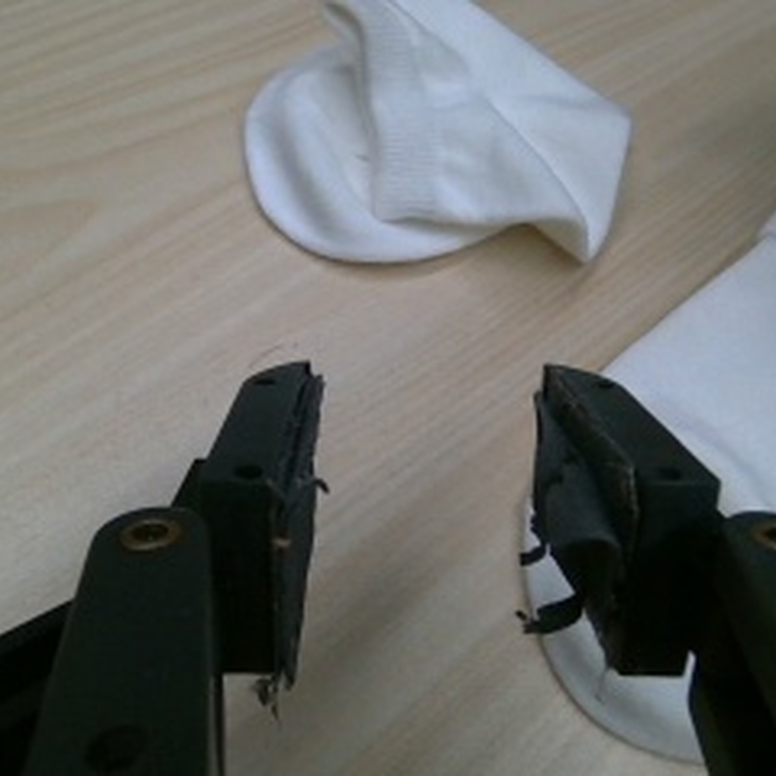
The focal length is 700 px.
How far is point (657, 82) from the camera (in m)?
0.229
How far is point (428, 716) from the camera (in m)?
0.122
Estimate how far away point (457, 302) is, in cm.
17.0
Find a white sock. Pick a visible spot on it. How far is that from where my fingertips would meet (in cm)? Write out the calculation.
Where the fingertips would meet: pixel (428, 435), depth ~ 11.4 cm
White sock: pixel (428, 137), depth ~ 17.4 cm
Forward = object depth - fingertip depth = 17.4 - 11.4 = 6.0 cm
Right of the fingertips ~ 0.5 cm
Down from the fingertips ~ -7.0 cm
Total distance = sqrt(forward**2 + right**2 + down**2) = sqrt(6.0**2 + 0.5**2 + (-7.0)**2) = 9.2 cm
